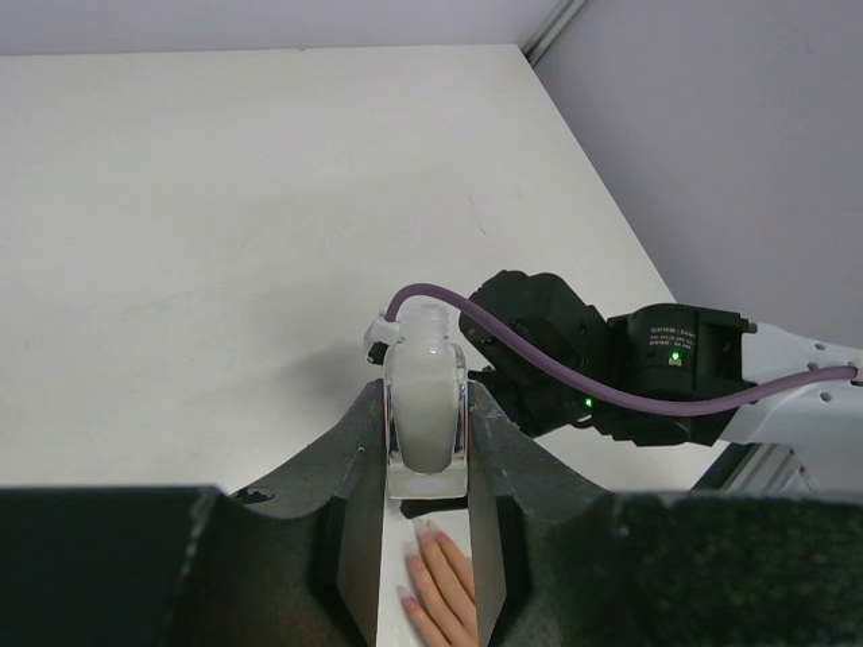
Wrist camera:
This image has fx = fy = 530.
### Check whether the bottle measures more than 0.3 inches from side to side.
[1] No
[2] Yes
2

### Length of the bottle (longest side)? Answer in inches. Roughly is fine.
2 inches.

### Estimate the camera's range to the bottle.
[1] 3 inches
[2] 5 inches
2

